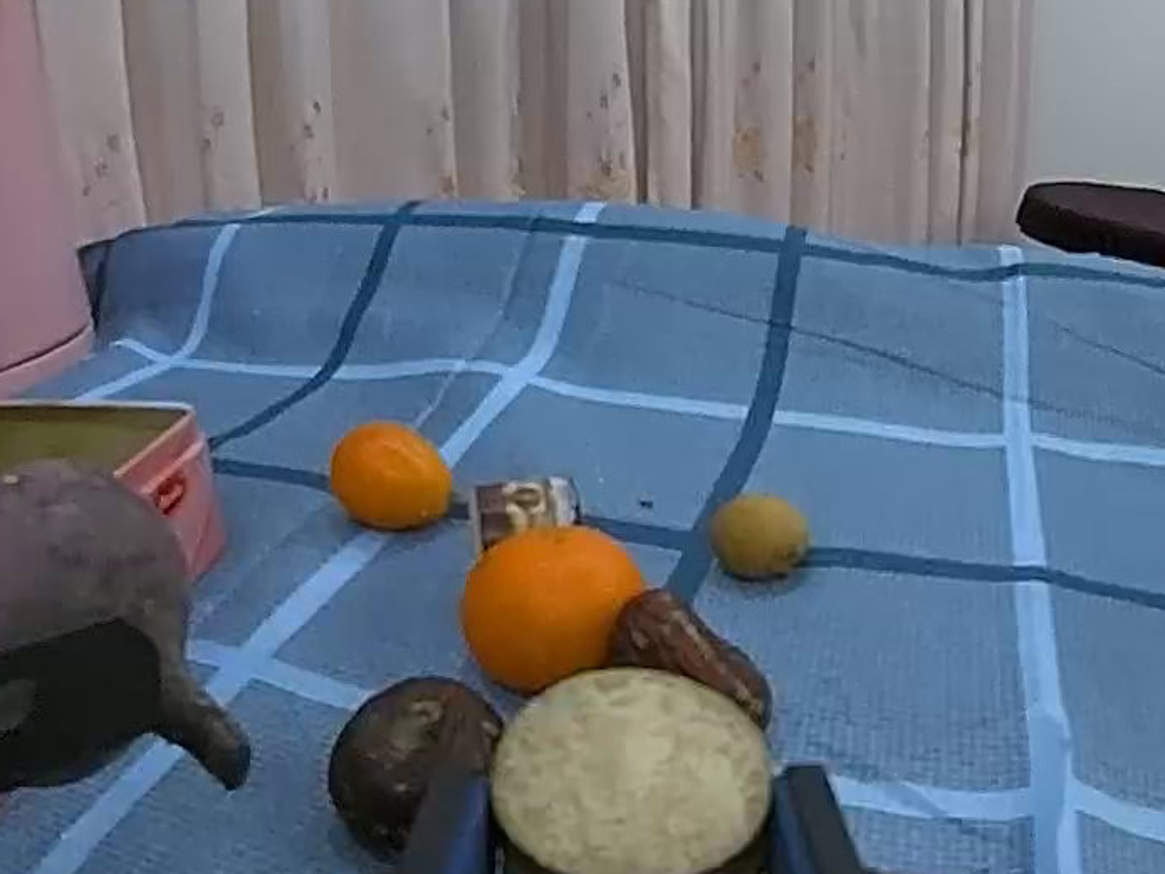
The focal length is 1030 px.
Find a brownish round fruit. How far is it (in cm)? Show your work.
Pixel: (397, 742)
Endpoints: (341, 816), (472, 690)
Size in pixels = sqrt((472 - 341)^2 + (816 - 690)^2) = 182 px
True size ≈ 3.9 cm
Depth = focal length * true size / size in pixels = 1030 * 3.9 / 182 = 22.1 cm
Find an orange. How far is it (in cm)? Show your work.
Pixel: (386, 470)
Endpoints: (329, 475), (449, 475)
Size in pixels = 449 - 329 = 120 px
True size ≈ 4.0 cm
Depth = focal length * true size / size in pixels = 1030 * 4.0 / 120 = 34.3 cm
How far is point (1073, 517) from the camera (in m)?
0.336
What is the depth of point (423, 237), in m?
0.511
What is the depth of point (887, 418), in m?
0.408
